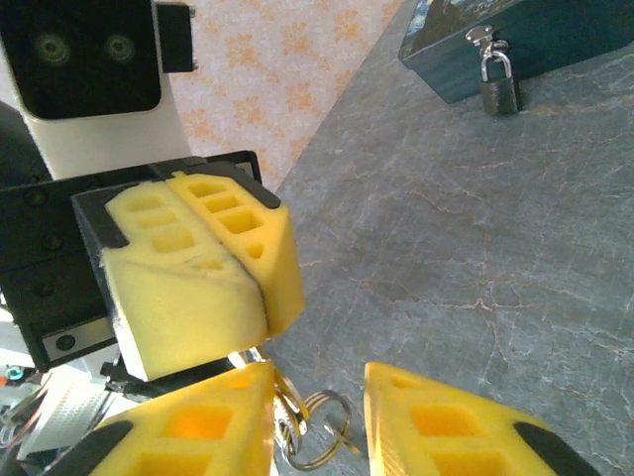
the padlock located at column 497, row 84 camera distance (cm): 31.7
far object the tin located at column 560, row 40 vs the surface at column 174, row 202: tin located at column 560, row 40
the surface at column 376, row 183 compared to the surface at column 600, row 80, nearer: surface at column 600, row 80
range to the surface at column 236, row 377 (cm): 8.2
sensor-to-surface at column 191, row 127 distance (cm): 64.8
